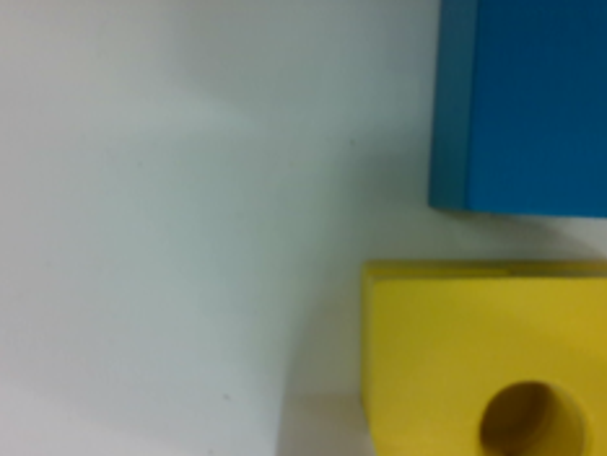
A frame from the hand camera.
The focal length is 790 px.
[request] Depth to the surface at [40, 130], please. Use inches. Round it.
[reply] Depth: 6 in.
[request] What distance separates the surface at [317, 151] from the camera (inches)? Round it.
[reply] It's roughly 6 in from the lens.
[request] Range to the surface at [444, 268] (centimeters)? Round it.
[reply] It's about 14 cm away.
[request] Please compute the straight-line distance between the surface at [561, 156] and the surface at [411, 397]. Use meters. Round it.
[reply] 0.04 m or so.
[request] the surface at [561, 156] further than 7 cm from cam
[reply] Yep.
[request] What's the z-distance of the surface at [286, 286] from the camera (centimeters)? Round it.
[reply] I'd say 15 cm.
